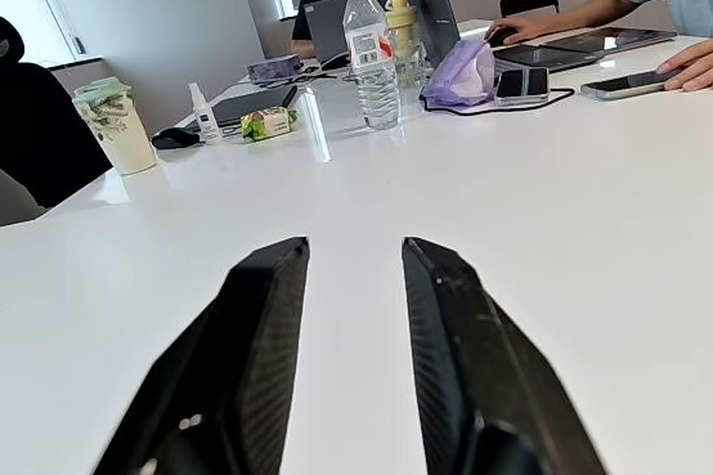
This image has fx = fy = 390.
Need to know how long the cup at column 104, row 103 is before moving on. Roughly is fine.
15 centimeters or so.
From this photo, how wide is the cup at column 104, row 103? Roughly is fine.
I'd say 7 centimeters.
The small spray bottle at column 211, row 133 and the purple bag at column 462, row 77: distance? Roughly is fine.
I'd say 47 centimeters.
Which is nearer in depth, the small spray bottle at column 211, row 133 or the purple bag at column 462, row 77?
I'd say the purple bag.
